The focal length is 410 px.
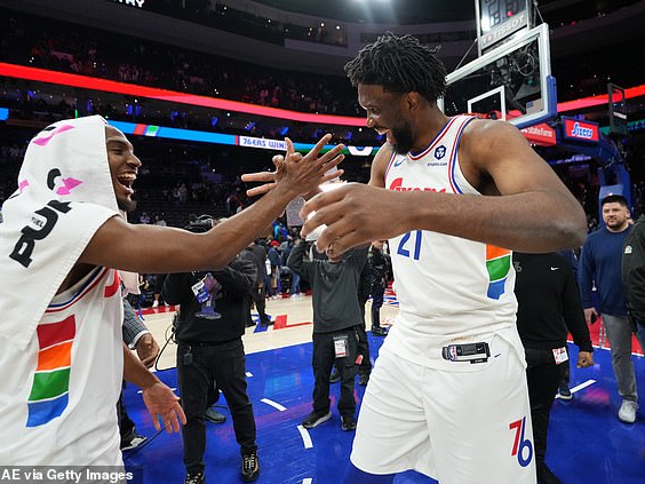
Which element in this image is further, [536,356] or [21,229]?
[536,356]

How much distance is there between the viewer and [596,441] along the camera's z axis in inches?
135

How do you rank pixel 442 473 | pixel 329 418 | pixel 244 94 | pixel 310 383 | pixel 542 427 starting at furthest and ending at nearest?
pixel 244 94
pixel 310 383
pixel 329 418
pixel 542 427
pixel 442 473

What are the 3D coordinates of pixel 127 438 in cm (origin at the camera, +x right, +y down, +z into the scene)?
(-166, 167, 352)

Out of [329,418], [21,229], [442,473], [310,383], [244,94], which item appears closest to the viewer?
[21,229]

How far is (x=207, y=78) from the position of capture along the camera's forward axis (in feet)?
76.3

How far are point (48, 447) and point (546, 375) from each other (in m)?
2.96

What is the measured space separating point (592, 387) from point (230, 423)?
3.95 m

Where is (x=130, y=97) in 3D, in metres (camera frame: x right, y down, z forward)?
(-9.08, -6.83, 19.62)

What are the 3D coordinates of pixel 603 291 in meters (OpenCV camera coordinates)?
(2.72, 0.48, 4.00)

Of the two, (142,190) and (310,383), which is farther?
(142,190)

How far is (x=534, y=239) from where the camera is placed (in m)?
0.97

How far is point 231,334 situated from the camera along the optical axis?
3.20 metres

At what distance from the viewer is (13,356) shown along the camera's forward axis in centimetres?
124

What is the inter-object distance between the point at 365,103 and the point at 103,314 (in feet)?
4.28

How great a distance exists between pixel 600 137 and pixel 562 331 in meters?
6.99

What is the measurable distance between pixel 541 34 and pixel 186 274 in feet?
16.9

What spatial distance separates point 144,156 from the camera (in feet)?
71.8

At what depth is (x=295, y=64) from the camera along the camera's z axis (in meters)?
25.9

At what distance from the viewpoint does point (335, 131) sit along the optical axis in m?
27.1

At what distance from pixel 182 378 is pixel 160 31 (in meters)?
22.1

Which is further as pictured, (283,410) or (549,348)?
(283,410)

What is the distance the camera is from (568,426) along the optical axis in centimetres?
373
